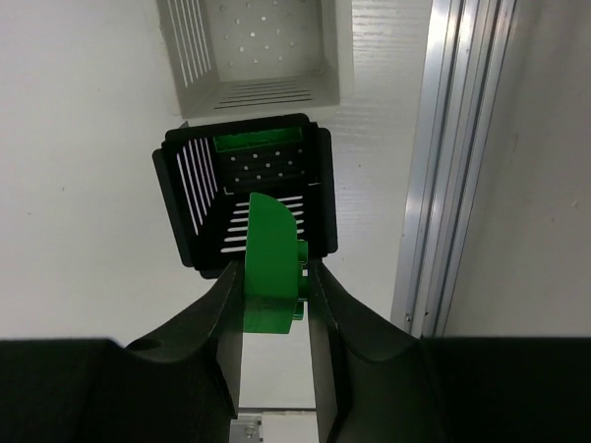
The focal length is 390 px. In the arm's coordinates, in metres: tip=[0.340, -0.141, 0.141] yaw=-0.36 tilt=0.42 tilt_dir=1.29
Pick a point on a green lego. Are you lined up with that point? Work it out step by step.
Green lego: at (266, 247)
Going straight down, the gripper lands at: (276, 268)
Error right in the image ≈ -0.003 m
Error up in the image ≈ 0.011 m
Image right, in the arm's axes = (cos(yaw), sin(yaw)) = (cos(-0.36), sin(-0.36)) = (0.936, -0.352)
Image up, in the arm's axes = (-sin(yaw), cos(yaw)) = (0.352, 0.936)
Move = error right × image right + error up × image up = -0.003 × (0.936, -0.352) + 0.011 × (0.352, 0.936) = (0.001, 0.011) m
Goal = tip + move = (0.340, -0.141) + (0.001, 0.011) = (0.341, -0.130) m
Distance to move = √(0.001² + 0.011²) = 0.011 m
Lined up (within 0.02 m)? 0.011 < 0.02, so yes
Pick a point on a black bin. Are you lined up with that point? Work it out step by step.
Black bin: at (180, 202)
Going straight down, the gripper lands at: (276, 268)
Error right in the image ≈ -0.053 m
Error up in the image ≈ 0.001 m
Image right, in the arm's axes = (cos(yaw), sin(yaw)) = (cos(-0.36), sin(-0.36)) = (0.936, -0.352)
Image up, in the arm's axes = (-sin(yaw), cos(yaw)) = (0.352, 0.936)
Move = error right × image right + error up × image up = -0.053 × (0.936, -0.352) + 0.001 × (0.352, 0.936) = (-0.049, 0.020) m
Goal = tip + move = (0.340, -0.141) + (-0.049, 0.020) = (0.291, -0.121) m
Distance to move = √((-0.049)² + 0.020²) = 0.053 m
Lined up (within 0.02 m)? 0.053 ≥ 0.02, so no
